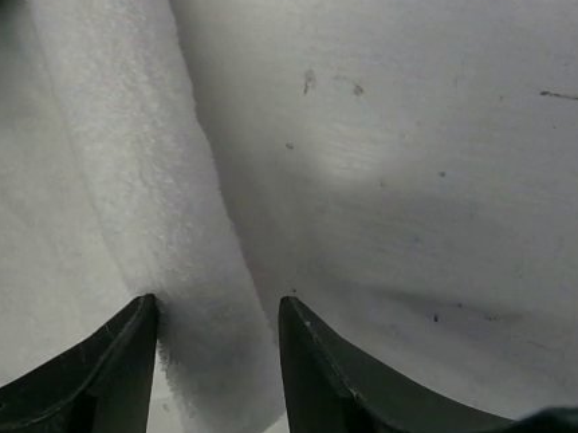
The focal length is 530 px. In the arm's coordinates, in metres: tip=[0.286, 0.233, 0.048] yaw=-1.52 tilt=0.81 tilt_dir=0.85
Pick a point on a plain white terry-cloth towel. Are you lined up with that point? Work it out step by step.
Plain white terry-cloth towel: pixel (30, 188)
Going straight down, the gripper lands at: (247, 288)
Gap right in the image ≈ -0.131 m
Gap up in the image ≈ 0.009 m
Image right, in the arm's axes = (cos(yaw), sin(yaw)) = (cos(-1.52), sin(-1.52)) = (0.051, -0.999)
Image up, in the arm's axes = (-sin(yaw), cos(yaw)) = (0.999, 0.051)
Move = gap right × image right + gap up × image up = -0.131 × (0.051, -0.999) + 0.009 × (0.999, 0.051) = (0.002, 0.131) m
New position = tip + move = (0.286, 0.233) + (0.002, 0.131) = (0.288, 0.364) m
Distance to move = √(0.002² + 0.131²) = 0.131 m
Lined up (within 0.02 m)? 0.131 ≥ 0.02, so no
